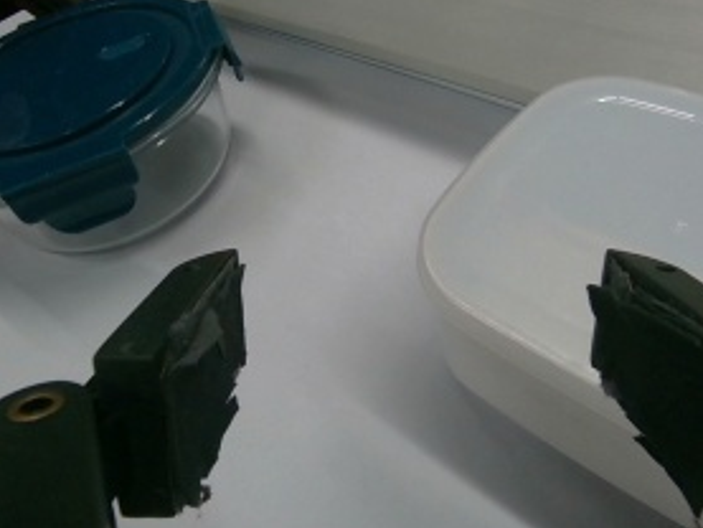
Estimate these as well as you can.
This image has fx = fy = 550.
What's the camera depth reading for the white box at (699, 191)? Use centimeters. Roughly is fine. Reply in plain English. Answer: Maybe 19 cm.
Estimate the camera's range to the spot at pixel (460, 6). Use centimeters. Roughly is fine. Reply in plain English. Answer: Roughly 33 cm from the viewpoint.
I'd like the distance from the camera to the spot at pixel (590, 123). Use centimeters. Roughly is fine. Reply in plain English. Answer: The camera is 19 cm from the spot at pixel (590, 123).
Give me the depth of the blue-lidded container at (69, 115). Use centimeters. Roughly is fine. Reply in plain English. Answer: Looks like 24 cm.
